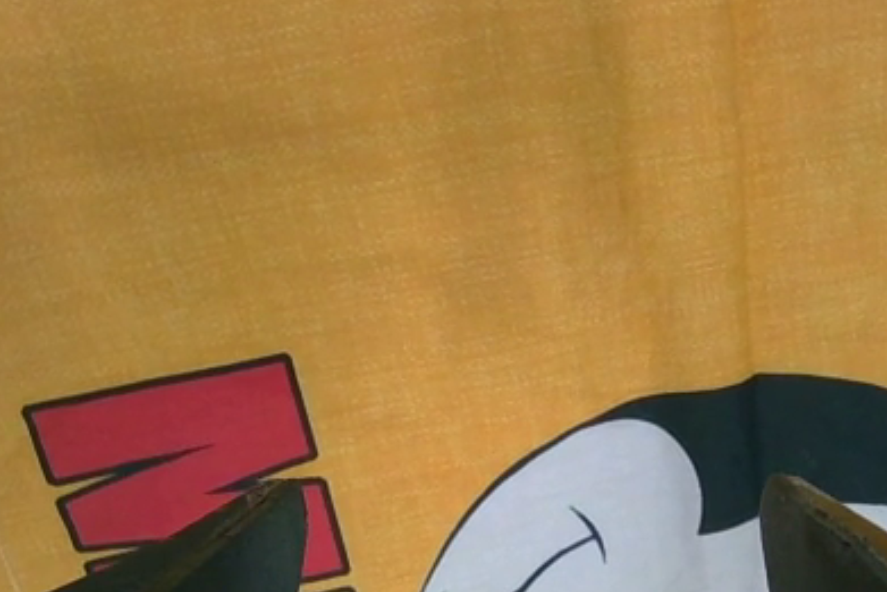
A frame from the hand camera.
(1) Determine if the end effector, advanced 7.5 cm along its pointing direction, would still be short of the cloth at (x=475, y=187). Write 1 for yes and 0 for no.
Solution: 1
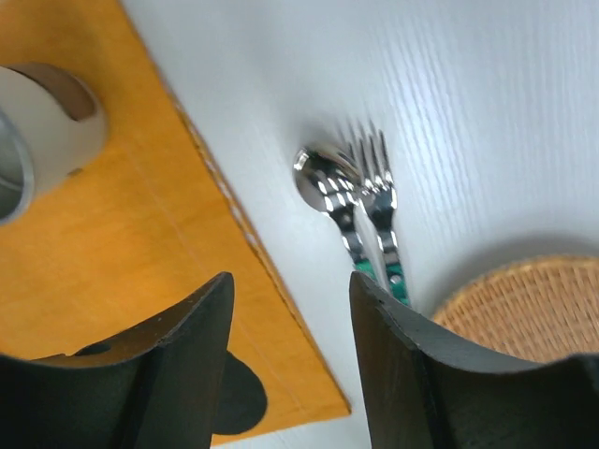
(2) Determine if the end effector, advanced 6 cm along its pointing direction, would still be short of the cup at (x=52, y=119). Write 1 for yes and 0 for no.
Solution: 1
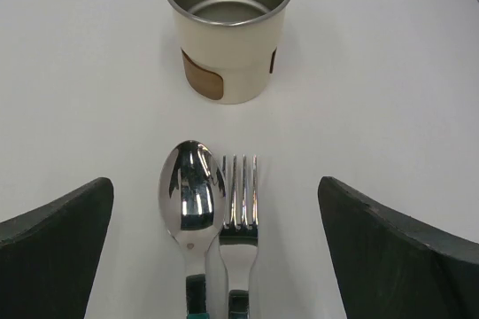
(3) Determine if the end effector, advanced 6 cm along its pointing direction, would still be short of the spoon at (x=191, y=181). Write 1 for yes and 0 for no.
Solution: 0
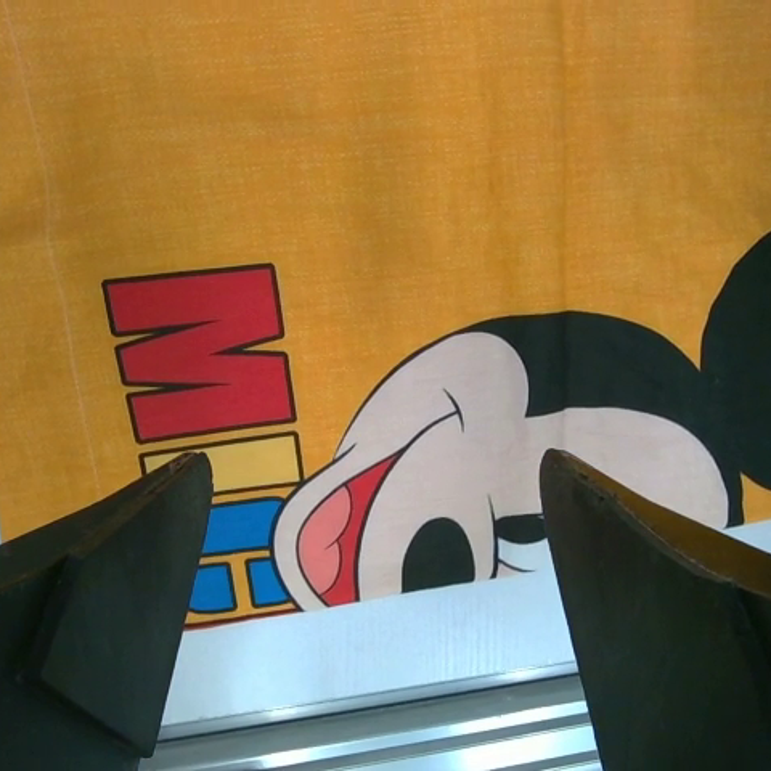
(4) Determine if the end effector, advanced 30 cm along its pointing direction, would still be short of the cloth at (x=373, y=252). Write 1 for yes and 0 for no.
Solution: 0
